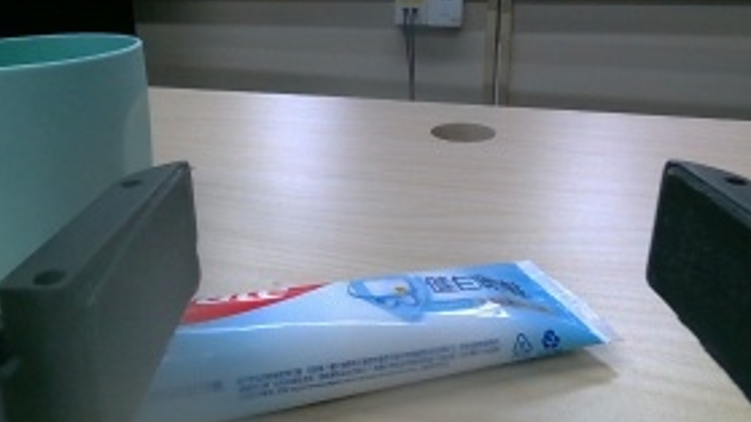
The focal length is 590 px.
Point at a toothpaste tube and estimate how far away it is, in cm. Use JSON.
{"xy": [273, 350], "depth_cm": 17.3}
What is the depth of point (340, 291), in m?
0.198
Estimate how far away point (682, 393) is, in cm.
18.7
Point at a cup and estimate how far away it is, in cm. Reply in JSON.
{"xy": [28, 106], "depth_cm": 20.1}
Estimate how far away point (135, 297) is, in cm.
7.4
